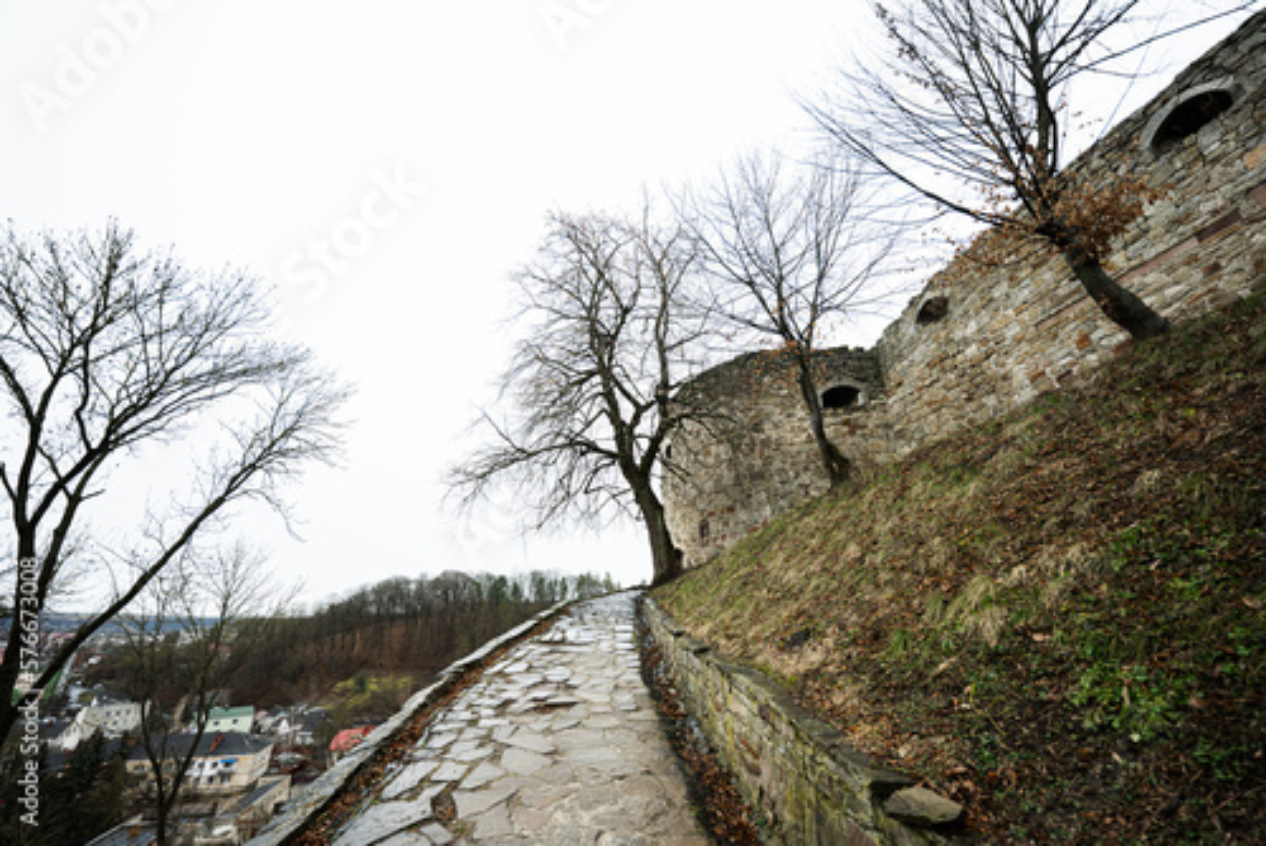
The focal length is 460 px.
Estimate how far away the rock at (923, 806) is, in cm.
145.9
